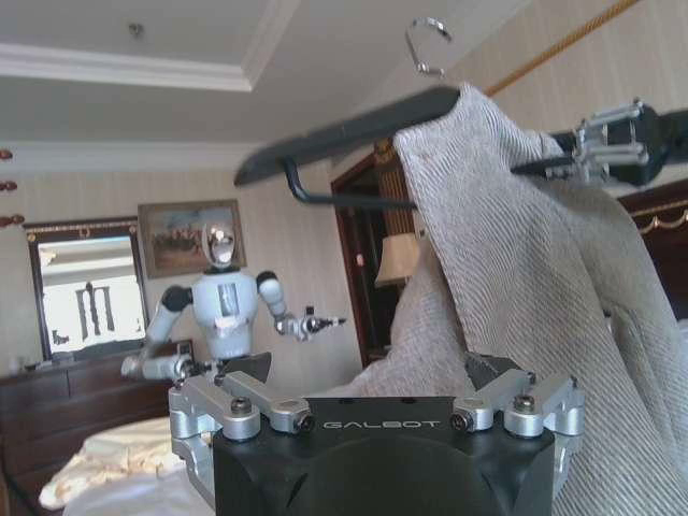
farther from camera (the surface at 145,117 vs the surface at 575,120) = The surface at 145,117
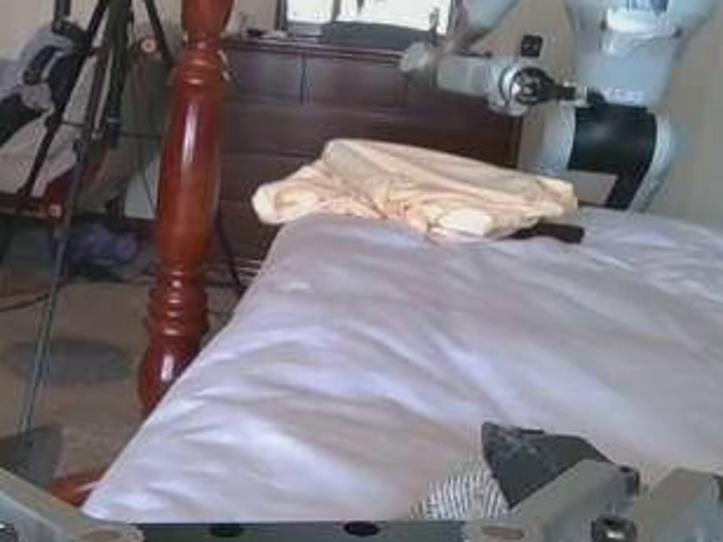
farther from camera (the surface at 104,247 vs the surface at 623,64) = The surface at 104,247
